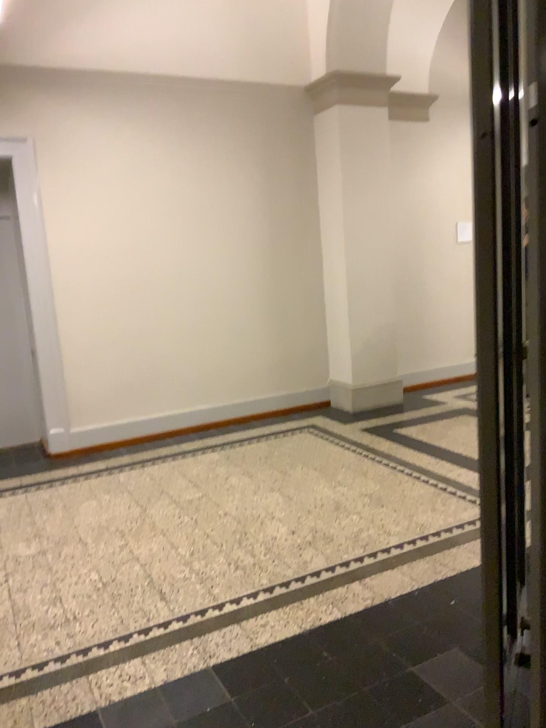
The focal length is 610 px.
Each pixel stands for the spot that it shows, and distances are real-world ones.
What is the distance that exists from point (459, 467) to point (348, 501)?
37.0 inches

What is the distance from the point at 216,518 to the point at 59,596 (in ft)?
3.24

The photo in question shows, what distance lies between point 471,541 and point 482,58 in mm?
2312

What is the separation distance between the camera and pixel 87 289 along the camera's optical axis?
4.97m

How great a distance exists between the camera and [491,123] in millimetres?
1527

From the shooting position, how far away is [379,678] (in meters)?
2.08

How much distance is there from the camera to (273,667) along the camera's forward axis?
217 cm

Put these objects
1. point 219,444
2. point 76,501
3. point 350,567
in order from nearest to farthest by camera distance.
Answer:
point 350,567 < point 76,501 < point 219,444

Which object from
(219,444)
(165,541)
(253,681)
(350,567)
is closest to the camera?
(253,681)

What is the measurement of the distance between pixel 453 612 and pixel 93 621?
148cm

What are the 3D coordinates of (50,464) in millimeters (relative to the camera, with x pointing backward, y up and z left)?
(-4802, -789, 1749)

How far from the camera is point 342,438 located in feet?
16.0

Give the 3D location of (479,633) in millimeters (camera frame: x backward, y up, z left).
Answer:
(-2226, -977, -751)

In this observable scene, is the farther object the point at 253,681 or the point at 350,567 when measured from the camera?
the point at 350,567

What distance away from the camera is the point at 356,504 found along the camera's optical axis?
3.58 metres

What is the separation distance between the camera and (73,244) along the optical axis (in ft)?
16.2

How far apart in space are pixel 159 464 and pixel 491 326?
3413mm

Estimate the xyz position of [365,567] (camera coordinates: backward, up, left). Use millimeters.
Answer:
(-2847, -945, -430)

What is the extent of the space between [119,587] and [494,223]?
2.24 metres

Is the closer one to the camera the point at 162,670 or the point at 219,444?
the point at 162,670

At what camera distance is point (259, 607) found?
8.41 feet

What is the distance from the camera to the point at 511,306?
1852 millimetres
